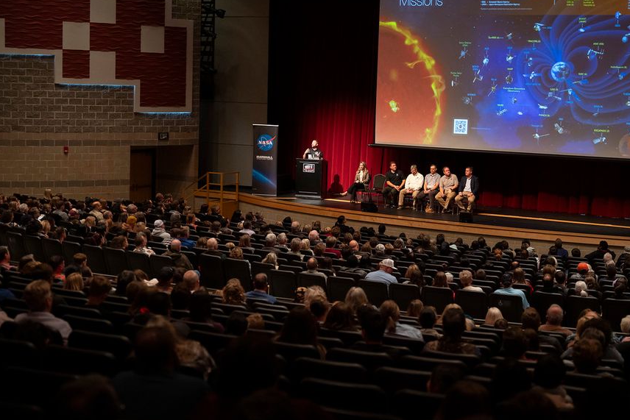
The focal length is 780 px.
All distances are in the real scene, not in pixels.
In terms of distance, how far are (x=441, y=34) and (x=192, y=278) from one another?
38.4 ft

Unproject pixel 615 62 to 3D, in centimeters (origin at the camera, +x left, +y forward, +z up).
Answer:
(-605, 1562, 296)

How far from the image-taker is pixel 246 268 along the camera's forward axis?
8959mm

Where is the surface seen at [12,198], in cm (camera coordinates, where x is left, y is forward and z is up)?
(509, 1308, 19)

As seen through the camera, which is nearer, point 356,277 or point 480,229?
point 356,277

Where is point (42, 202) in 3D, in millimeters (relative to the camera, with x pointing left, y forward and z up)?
(4697, 13410, 127)

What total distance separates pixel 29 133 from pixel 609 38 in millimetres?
12328

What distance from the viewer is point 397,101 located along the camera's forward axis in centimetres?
1766

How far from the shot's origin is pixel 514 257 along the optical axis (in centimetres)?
1205

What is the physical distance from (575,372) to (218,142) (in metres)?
16.3

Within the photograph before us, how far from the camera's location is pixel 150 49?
58.5ft

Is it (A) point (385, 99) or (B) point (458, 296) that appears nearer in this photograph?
(B) point (458, 296)

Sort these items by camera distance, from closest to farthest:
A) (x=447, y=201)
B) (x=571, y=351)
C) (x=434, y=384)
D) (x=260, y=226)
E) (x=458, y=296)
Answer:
(x=434, y=384)
(x=571, y=351)
(x=458, y=296)
(x=260, y=226)
(x=447, y=201)

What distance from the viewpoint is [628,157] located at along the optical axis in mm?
15559

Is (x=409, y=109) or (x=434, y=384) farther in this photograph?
(x=409, y=109)

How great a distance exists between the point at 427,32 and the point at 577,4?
3164 mm

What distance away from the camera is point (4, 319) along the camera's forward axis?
487cm

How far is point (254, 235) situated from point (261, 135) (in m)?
6.21

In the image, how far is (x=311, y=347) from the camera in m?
4.43

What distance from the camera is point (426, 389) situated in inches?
166

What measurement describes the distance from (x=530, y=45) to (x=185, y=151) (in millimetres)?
8521

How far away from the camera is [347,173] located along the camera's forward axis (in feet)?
63.3

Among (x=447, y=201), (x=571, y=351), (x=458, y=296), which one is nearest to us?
(x=571, y=351)
